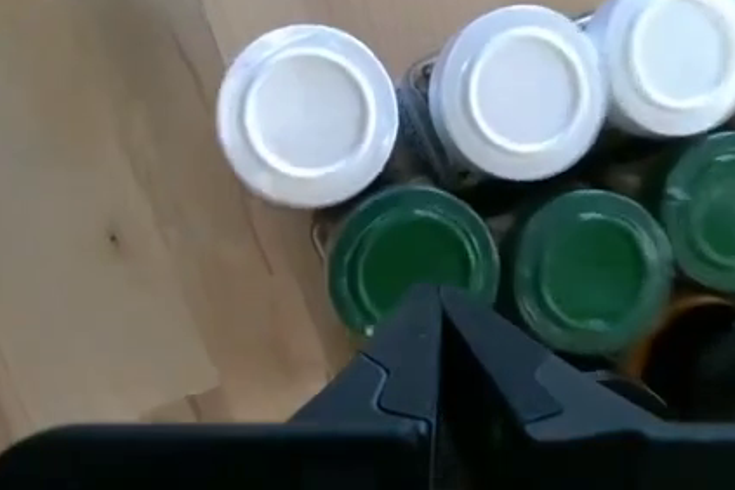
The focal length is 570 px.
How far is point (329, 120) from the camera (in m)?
0.137
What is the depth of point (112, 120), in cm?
27.4
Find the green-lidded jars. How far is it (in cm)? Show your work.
Position in the image: (417, 251)
Edge pixels: (328, 275), (489, 231)
Apparent span = sqrt((489 - 328)**2 + (275 - 231)**2) = 167 px
Real span ~ 4.2 cm
Depth = focal length * real span / apparent span = 570 * 4.2 / 167 = 14.3 cm
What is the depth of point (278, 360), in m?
0.291
